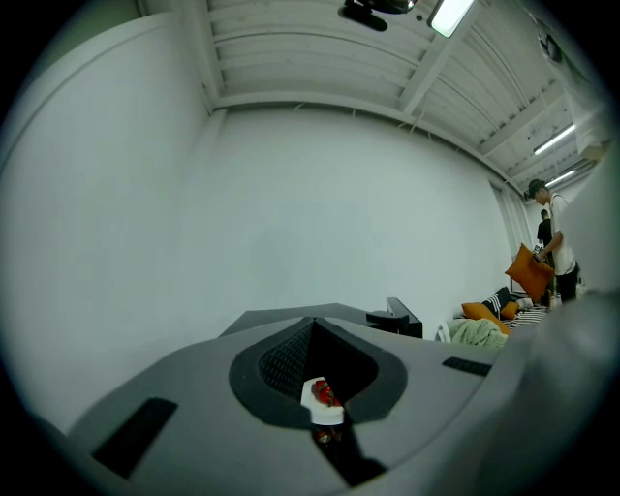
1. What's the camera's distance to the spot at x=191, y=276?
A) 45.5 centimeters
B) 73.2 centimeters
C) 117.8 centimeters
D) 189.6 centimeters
B
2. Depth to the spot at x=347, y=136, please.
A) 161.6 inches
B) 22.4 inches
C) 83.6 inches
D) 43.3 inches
D
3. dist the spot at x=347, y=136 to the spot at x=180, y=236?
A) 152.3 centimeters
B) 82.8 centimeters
A
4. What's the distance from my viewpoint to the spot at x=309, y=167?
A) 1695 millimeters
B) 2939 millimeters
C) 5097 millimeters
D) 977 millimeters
D
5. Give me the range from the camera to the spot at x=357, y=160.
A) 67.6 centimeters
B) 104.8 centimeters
B
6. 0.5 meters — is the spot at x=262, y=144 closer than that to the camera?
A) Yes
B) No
B
